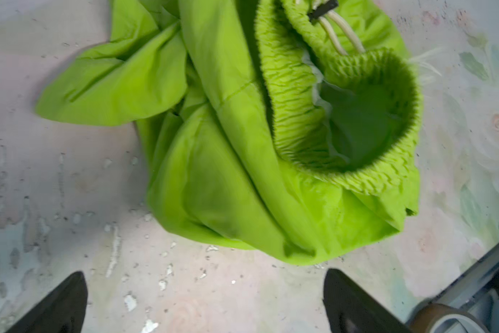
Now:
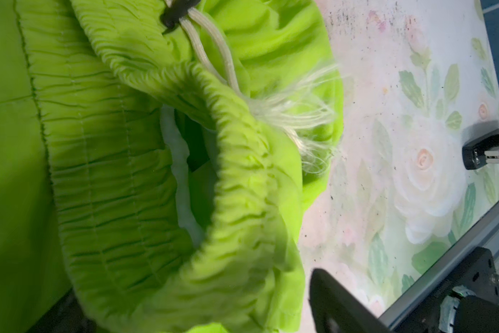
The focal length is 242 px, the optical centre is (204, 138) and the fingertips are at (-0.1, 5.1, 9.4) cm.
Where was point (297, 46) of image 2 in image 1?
[378, 40]
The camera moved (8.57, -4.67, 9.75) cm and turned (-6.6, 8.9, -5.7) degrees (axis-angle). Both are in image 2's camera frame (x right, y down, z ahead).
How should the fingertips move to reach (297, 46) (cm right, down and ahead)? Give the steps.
Same point in image 1: (378, 40)
Lens distortion: small
Without the rotation = (378, 40) rotated by (6.6, -8.9, 5.7) degrees = (342, 33)
Parallax in x = 342 - 297 = 45 px
Pixels from centre = 342 - 204 = 138 px
Depth = (focal length × move right - pixels from centre × move ahead) / parallax = (242 × 8.57 - 138 × 9.75) / 45 = (2073.94 - 1345.5) / 45 = 728.44 / 45 = 16.2 cm
Right of the camera ≈ 6.2 cm
Down from the camera ≈ -5.8 cm
Offset = (right, down, depth) - fingertips = (6.2, -5.8, 16.2) - (-0.1, 5.1, 9.4) = (6.3, -10.9, 6.8) cm
Would the fingertips close on that exact spot? no
